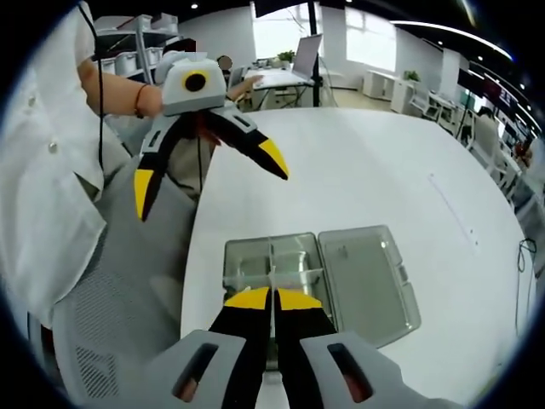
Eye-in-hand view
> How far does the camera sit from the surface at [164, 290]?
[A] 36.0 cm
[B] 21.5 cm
[B]
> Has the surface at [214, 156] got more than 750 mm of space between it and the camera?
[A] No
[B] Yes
[A]
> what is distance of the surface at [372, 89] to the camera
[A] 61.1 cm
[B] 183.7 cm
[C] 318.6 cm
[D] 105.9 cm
[C]
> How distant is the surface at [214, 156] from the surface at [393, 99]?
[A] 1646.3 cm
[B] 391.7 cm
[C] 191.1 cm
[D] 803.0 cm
[B]
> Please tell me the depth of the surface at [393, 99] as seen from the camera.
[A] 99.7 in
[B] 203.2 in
[A]
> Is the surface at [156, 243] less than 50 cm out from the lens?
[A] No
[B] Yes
[B]
